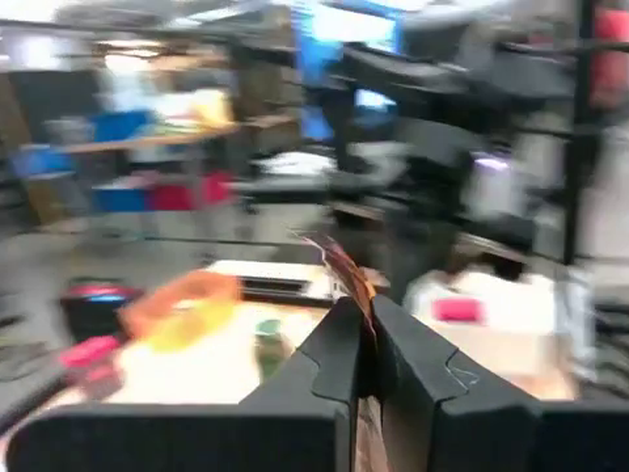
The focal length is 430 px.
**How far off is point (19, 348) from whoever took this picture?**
8.8 feet

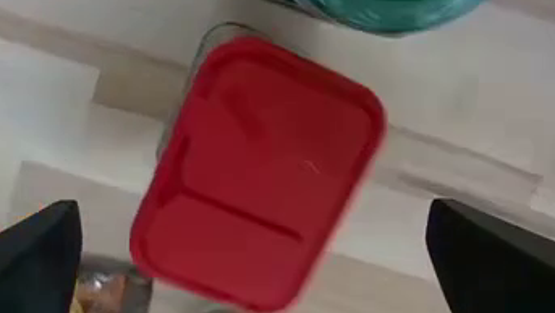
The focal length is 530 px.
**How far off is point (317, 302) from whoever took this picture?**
0.8 feet

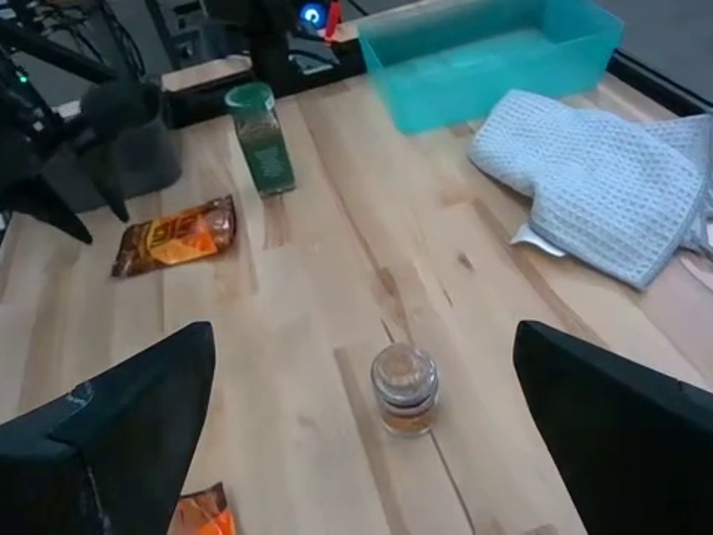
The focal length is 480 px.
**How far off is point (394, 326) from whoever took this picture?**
1.2 feet

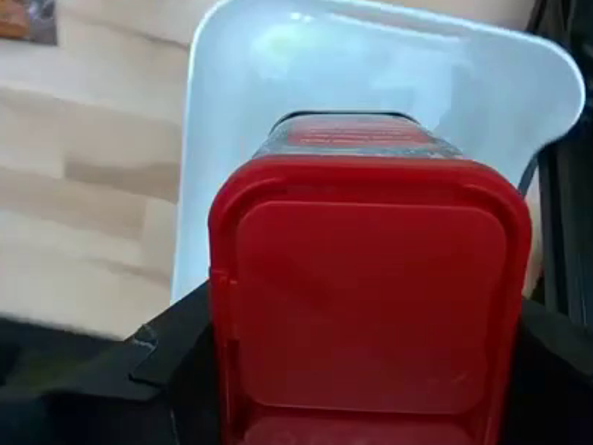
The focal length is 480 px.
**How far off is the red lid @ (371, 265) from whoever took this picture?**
0.2 feet

